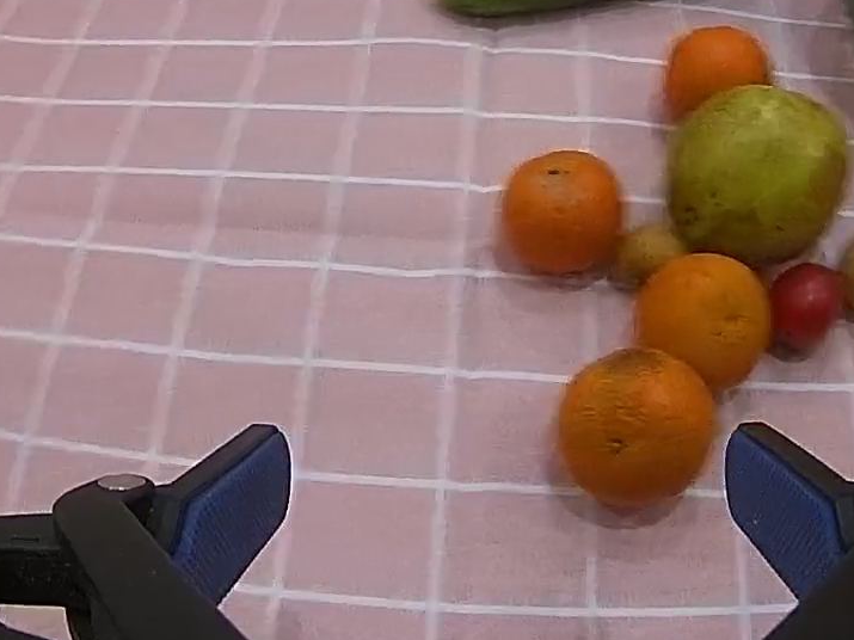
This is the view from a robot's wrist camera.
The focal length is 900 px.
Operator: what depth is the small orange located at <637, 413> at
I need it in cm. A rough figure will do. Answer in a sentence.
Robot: The depth at the small orange located at <637, 413> is 25 cm.
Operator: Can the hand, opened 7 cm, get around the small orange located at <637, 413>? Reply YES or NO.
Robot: YES.
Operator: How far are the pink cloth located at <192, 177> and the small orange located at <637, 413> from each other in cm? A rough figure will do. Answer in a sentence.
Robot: The distance from the pink cloth located at <192, 177> to the small orange located at <637, 413> is 20 cm.
